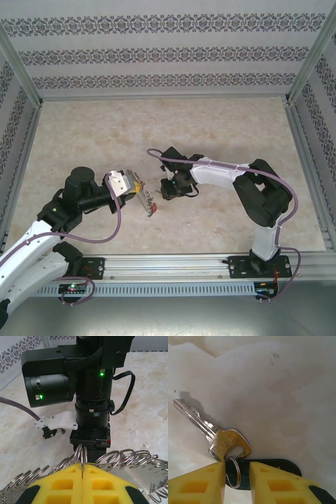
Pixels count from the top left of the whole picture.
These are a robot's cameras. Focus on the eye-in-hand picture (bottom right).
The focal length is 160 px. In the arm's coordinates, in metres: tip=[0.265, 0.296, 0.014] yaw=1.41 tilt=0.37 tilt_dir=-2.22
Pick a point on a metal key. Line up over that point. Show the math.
Metal key: at (211, 431)
Spot straight below the gripper: (238, 468)
Error right in the picture ≈ -0.018 m
Error up in the picture ≈ 0.020 m
Picture right, in the arm's axes = (cos(yaw), sin(yaw)) = (cos(1.41), sin(1.41)) = (0.160, 0.987)
Picture up, in the arm's axes = (-sin(yaw), cos(yaw)) = (-0.987, 0.160)
Move = error right × picture right + error up × picture up = -0.018 × (0.160, 0.987) + 0.020 × (-0.987, 0.160) = (-0.023, -0.015) m
New position = tip + move = (0.265, 0.296) + (-0.023, -0.015) = (0.242, 0.281) m
Length of the move = √((-0.023)² + (-0.015)²) = 0.027 m
Lined up to begin with (within 0.02 m)? 0.027 ≥ 0.02, so no
